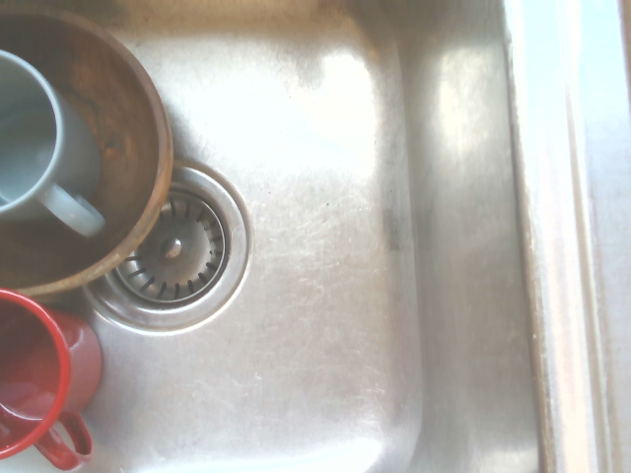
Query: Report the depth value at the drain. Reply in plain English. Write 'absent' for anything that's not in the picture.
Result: The drain appears at a camera distance of 40.0 cm.
